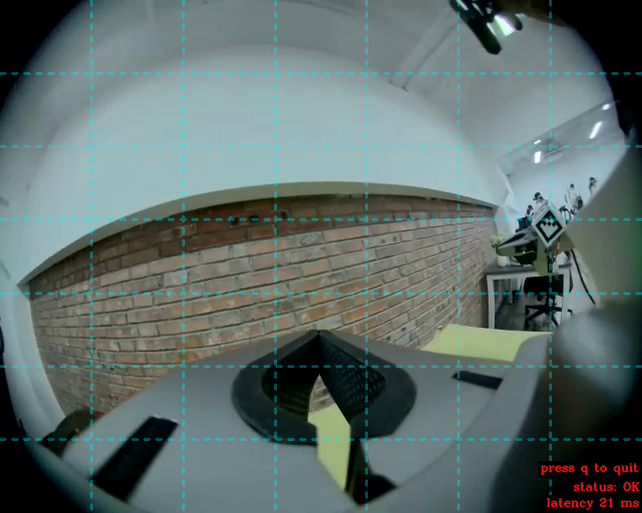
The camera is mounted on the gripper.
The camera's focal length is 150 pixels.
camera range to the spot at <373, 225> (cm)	70.4
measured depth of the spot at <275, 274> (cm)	54.7
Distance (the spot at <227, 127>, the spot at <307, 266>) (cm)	61.7
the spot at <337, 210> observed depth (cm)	65.6
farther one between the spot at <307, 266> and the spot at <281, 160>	spot at <307, 266>
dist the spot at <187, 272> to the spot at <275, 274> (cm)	33.6
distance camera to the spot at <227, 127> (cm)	40.1
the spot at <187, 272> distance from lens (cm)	45.2
